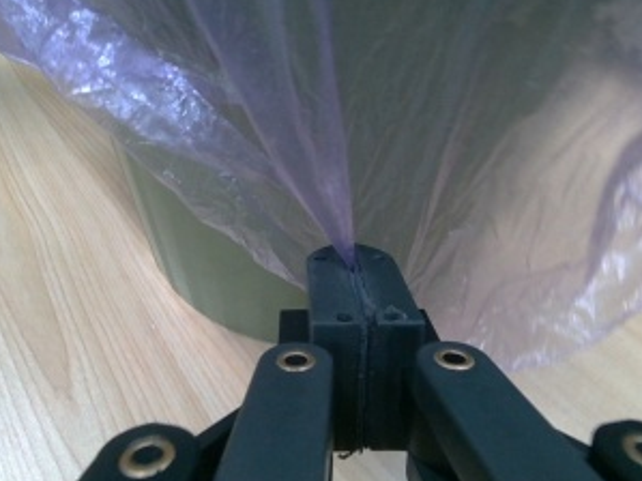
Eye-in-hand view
**Question:** What distance separates pixel column 280, row 361 from the camera?
**Answer:** about 6.9 centimetres

**Question:** What's the camera's distance to pixel column 91, row 443?
**Answer:** about 15.7 centimetres

**Question:** Judging from the image, how far is pixel column 24, row 248 from pixel column 65, row 284?
**Answer:** about 3.2 centimetres

